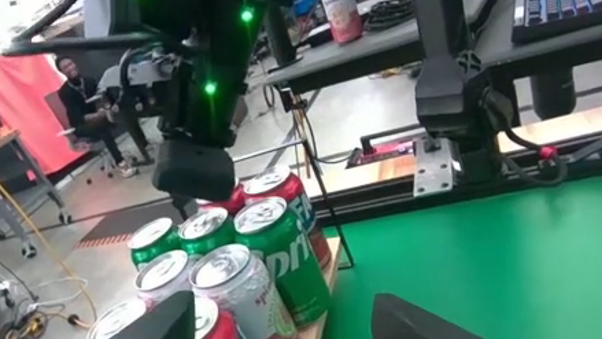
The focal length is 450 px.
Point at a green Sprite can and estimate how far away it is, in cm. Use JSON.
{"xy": [152, 242], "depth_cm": 46.7}
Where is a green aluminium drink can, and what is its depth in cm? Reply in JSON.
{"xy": [272, 234], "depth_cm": 39.3}
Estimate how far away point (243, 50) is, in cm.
33.1
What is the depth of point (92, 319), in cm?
253.0
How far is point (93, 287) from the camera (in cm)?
286.4
